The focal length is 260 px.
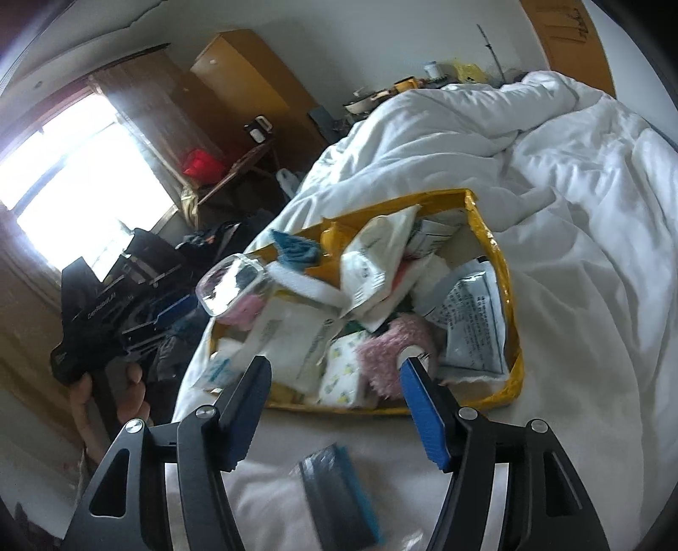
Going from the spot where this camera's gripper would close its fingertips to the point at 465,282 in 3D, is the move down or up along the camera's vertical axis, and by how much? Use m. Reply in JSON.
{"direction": "up", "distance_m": 0.044}

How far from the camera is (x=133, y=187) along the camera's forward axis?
155.9 cm

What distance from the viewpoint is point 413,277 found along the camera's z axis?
207 millimetres

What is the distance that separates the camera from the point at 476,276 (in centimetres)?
16.1

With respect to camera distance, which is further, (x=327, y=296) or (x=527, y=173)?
(x=527, y=173)

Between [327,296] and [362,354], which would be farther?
[327,296]

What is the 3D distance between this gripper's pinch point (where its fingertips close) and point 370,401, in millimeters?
62

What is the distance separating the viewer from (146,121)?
1420 millimetres

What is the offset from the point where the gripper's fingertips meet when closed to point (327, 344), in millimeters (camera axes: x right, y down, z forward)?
(-8, 6, 83)

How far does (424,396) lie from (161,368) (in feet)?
4.48

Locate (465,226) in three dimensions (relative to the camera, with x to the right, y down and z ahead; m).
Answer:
(0.144, -0.073, 0.258)

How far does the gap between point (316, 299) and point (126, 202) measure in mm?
2275

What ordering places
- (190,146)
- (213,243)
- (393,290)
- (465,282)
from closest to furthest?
(465,282)
(393,290)
(213,243)
(190,146)

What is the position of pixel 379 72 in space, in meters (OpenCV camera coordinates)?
(0.386, -1.943, 1.671)

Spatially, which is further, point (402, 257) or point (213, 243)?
point (213, 243)

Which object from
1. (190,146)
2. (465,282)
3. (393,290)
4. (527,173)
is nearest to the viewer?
(465,282)

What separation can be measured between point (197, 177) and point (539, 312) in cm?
225.5

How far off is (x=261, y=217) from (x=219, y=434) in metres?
2.37

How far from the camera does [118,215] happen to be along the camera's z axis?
58.71 inches

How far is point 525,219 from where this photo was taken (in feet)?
0.92

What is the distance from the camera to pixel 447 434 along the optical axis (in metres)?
0.07

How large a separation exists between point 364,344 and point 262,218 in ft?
7.40

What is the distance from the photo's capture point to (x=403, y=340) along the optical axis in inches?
6.52

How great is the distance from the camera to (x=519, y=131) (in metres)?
0.46

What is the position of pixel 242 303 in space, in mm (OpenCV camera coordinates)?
(-81, 9, 216)

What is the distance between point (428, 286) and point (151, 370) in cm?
140.4

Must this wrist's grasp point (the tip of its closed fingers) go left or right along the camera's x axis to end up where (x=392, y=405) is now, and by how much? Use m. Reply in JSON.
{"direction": "right", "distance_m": 0.039}
